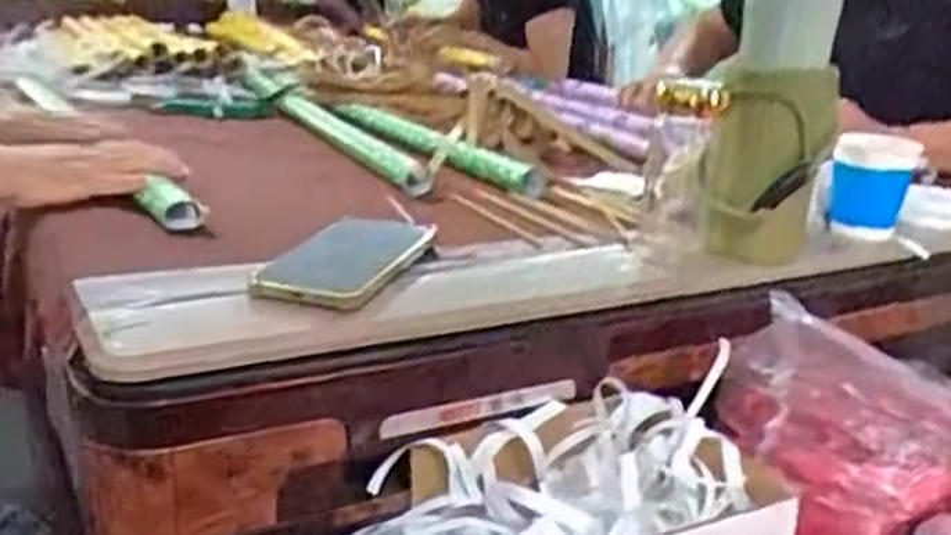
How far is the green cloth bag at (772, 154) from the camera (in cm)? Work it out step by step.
Endpoints: (791, 68), (736, 260)
Actual size ≈ 15.5 cm
Size in the image = sqrt((791 - 736)^2 + (260 - 68)^2) = 200 px
Focal length ≈ 930 px
Distance from the camera = focal length * actual size / size in the image = 930 * 15.5 / 200 = 72.1 cm
